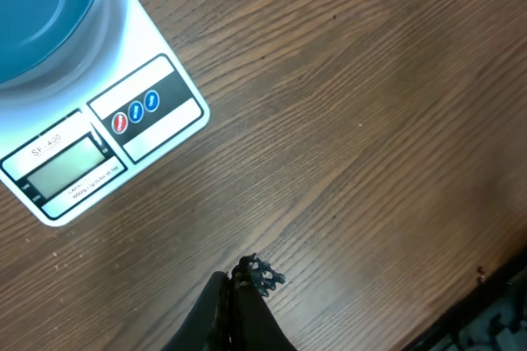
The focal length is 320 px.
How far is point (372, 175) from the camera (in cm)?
30.2
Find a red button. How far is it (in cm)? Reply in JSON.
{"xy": [120, 120], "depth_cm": 23.3}
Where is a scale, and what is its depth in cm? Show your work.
Position in the image: (68, 128)
Opposite edges: (42, 63), (123, 183)
Size in pixels = √((123 - 42)² + (183 - 63)²) = 145 px
Real size ≈ 9.5 cm
Distance = focal length · real size / size in pixels = 320 · 9.5 / 145 = 21.0 cm
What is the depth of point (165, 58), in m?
0.233
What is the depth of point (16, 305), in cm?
24.7
